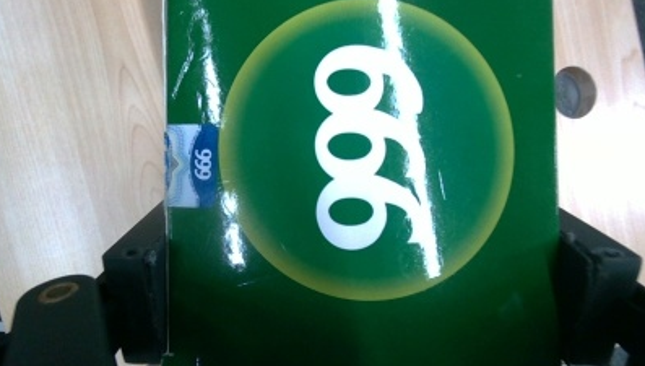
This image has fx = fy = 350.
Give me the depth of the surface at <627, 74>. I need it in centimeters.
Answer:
34 cm
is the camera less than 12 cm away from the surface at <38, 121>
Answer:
no
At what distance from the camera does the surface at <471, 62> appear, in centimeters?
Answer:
6 cm
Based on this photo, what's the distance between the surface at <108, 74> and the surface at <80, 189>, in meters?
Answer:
0.09 m
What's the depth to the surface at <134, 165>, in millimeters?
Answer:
271 mm
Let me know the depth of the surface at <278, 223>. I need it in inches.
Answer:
2 in
